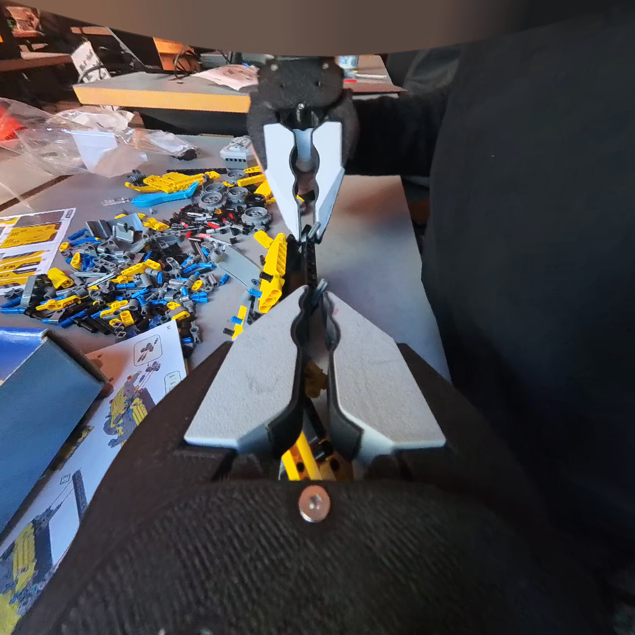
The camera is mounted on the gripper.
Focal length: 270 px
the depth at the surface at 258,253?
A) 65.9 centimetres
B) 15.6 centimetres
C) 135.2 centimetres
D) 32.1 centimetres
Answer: D) 32.1 centimetres
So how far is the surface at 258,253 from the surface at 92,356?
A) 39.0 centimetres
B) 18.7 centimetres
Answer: B) 18.7 centimetres
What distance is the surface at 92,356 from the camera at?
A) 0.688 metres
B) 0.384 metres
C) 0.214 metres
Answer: C) 0.214 metres
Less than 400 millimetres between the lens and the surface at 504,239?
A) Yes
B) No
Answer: A) Yes
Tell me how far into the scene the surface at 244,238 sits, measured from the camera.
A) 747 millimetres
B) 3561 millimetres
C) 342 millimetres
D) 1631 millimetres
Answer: C) 342 millimetres
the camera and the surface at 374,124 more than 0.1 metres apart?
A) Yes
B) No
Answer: A) Yes
